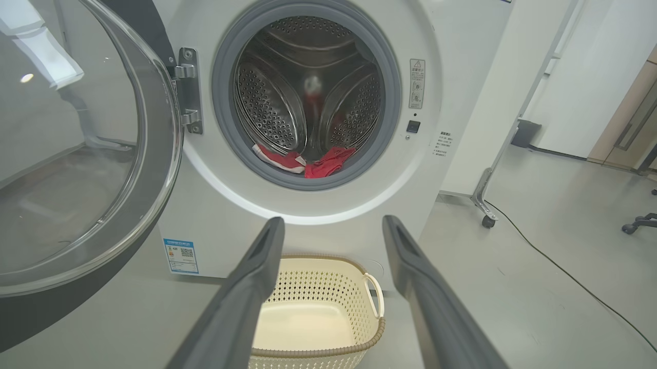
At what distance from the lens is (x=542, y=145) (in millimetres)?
2521

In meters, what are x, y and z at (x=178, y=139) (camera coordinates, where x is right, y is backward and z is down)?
(-0.168, -0.279, -0.064)

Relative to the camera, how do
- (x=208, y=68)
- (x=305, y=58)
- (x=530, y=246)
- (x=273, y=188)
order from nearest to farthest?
1. (x=208, y=68)
2. (x=273, y=188)
3. (x=305, y=58)
4. (x=530, y=246)

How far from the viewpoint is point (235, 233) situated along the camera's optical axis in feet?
1.697

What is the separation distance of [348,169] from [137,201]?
0.325 metres

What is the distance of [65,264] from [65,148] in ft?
0.376

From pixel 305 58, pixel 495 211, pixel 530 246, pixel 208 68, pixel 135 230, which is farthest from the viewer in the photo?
pixel 495 211

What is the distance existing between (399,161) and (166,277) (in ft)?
1.885

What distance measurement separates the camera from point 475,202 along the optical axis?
1152mm

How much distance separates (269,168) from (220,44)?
0.209 m

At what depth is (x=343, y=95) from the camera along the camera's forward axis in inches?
26.61

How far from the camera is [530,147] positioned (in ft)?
8.383

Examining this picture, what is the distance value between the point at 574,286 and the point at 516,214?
1.495ft

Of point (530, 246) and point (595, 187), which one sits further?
point (595, 187)

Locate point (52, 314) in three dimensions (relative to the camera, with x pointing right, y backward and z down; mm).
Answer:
(-289, -244, 123)

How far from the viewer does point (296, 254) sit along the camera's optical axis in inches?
21.58

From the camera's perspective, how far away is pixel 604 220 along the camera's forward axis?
53.00 inches

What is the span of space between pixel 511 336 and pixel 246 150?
0.750m

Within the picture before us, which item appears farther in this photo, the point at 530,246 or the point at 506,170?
the point at 506,170

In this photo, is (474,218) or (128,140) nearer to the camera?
(128,140)

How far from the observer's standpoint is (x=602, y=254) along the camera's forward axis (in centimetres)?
102.1

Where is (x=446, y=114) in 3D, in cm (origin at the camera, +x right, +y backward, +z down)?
(19.5, -41.5, -13.7)

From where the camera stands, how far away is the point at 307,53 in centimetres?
60.4
